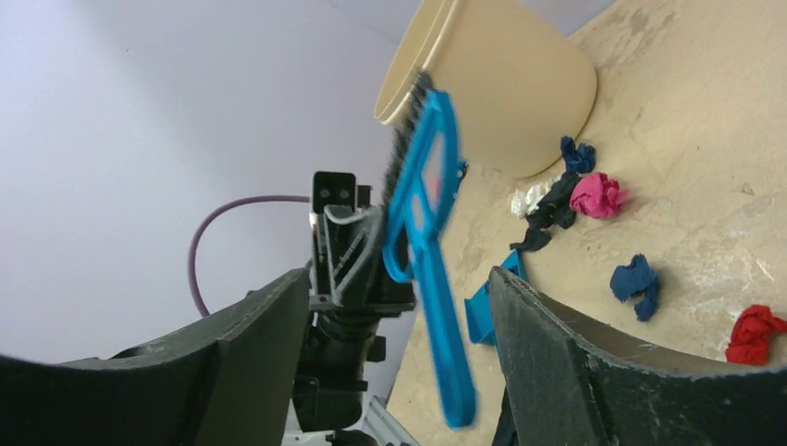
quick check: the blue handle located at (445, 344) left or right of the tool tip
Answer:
Going by the photo, right.
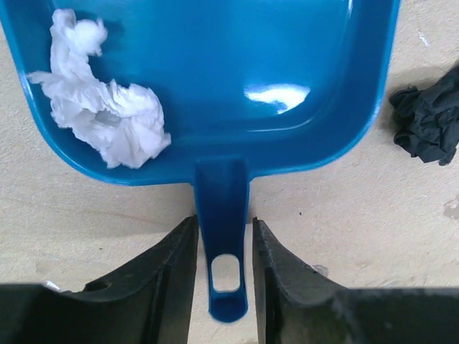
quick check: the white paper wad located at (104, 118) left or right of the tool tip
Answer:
Going by the photo, left.
